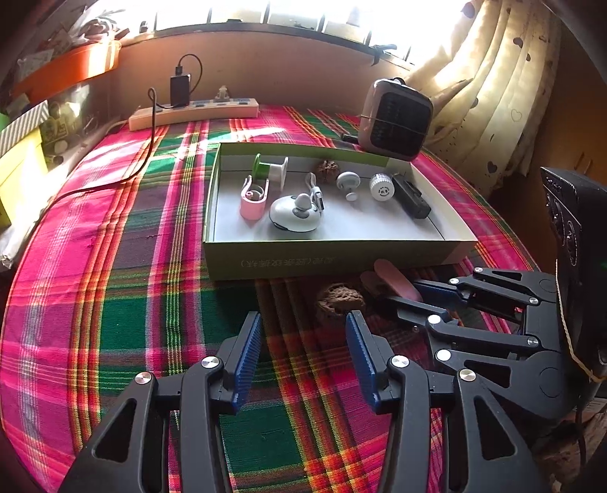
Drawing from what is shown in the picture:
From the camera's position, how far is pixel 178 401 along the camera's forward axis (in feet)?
0.202

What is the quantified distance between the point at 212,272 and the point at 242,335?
5.6 cm

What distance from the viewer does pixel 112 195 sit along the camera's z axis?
18.1 cm

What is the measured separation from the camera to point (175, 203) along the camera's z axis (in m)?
0.190

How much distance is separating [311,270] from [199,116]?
376 millimetres

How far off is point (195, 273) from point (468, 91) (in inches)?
31.77

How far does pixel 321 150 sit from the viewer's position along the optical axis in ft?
0.781

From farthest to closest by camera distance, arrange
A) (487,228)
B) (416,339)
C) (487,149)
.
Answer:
(487,149), (487,228), (416,339)

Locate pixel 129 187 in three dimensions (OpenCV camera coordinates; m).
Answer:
(-0.187, -0.076, 0.192)

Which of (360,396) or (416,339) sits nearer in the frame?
(360,396)

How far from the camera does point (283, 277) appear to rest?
157 mm

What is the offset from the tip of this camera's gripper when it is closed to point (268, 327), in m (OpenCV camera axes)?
(-0.021, 0.007, 0.006)

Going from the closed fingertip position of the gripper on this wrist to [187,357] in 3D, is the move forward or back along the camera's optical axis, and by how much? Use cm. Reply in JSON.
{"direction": "back", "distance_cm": 1.8}

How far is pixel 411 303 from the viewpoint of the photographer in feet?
0.432

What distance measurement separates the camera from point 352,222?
0.214 metres

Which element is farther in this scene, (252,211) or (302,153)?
(302,153)

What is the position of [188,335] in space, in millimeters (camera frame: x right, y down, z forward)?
(-68, 46, 121)

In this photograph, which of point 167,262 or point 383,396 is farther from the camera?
point 167,262

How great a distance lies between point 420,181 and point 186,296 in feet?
0.919

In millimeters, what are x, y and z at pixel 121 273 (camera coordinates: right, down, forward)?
(-133, 12, 133)

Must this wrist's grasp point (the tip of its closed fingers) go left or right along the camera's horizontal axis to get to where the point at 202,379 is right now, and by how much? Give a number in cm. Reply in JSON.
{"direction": "left", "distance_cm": 3.4}

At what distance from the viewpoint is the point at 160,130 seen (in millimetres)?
303

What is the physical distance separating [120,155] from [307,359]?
1.159 feet

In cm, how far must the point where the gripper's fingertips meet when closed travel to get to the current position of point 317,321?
1.7

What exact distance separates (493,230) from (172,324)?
1.470 feet

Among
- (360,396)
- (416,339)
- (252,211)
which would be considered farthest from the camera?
(252,211)

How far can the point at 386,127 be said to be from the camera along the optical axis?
30.9cm
